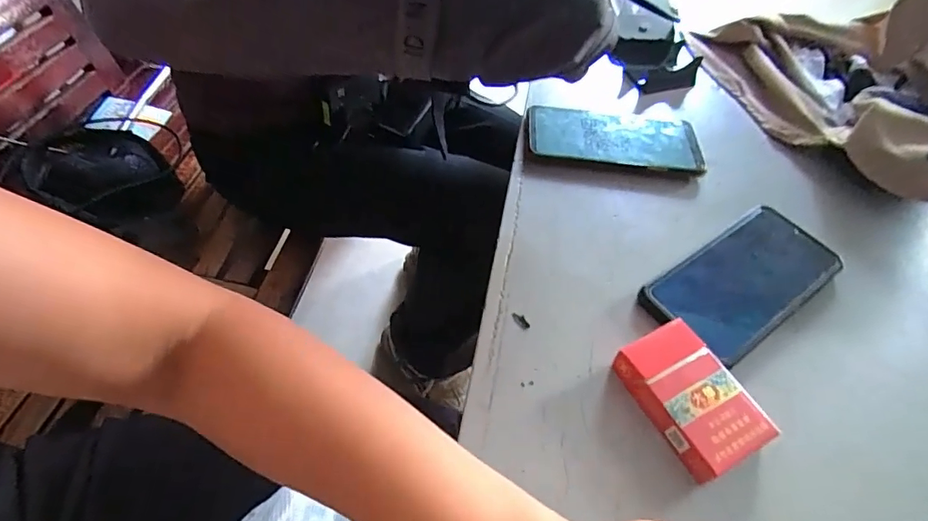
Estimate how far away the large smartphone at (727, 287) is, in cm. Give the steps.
Edges: (662, 323), (784, 216)
True span parallel to the image plane ≈ 12.6 cm
Span in the image = √((784 − 662)² + (323 − 216)²) = 162 px
Focal length ≈ 480 px
Distance from the camera = focal length × true span / span in the image = 480 × 12.6 / 162 = 37.3 cm
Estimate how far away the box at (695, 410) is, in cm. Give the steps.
Edges: (645, 335), (741, 460)
True span parallel to the image plane ≈ 10.1 cm
Span in the image = √((741 − 645)² + (460 − 335)²) = 158 px
Distance from the camera = focal length × true span / span in the image = 480 × 10.1 / 158 = 30.7 cm
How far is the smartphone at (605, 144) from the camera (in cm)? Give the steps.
Edges: (526, 129), (700, 149)
True span parallel to the image plane ≈ 16.5 cm
Span in the image = √((700 − 526)² + (149 − 129)²) = 175 px
Distance from the camera = focal length × true span / span in the image = 480 × 16.5 / 175 = 45.3 cm
